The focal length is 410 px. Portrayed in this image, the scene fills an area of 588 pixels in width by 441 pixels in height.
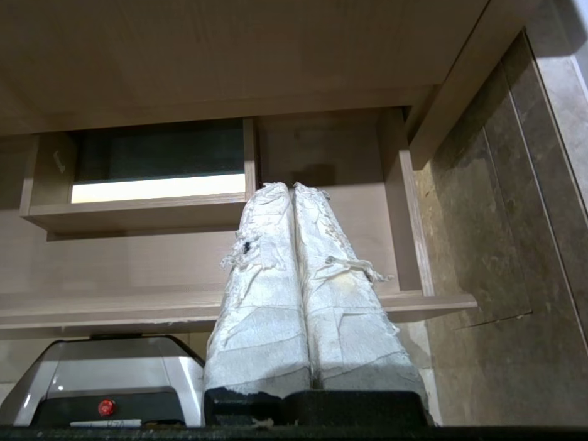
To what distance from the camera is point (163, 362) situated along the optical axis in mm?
662

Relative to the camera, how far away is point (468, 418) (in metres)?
0.739

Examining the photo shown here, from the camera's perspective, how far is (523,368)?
1.861ft

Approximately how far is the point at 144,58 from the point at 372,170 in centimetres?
46.2

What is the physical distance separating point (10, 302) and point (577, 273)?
2.809 ft

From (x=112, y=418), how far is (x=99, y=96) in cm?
51.5

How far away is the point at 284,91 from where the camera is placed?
0.563 m

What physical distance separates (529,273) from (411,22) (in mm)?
345

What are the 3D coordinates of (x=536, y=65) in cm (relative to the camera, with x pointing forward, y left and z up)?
(50.0, -28.6, 18.5)

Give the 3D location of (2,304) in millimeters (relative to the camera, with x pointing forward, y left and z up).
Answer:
(675, 533, -155)

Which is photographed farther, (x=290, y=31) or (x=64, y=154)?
(x=64, y=154)

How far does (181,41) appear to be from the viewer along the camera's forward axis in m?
0.454

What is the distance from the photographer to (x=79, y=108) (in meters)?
0.553

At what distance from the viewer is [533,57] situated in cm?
50.4

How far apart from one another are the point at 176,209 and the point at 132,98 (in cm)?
18.5

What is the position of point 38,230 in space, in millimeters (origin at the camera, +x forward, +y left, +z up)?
(723, 495, -20)

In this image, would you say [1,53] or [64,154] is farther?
[64,154]

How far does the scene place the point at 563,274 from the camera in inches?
18.83

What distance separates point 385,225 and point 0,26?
0.631 meters

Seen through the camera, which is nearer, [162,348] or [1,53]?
[1,53]

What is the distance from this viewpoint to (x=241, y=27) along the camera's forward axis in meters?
0.446
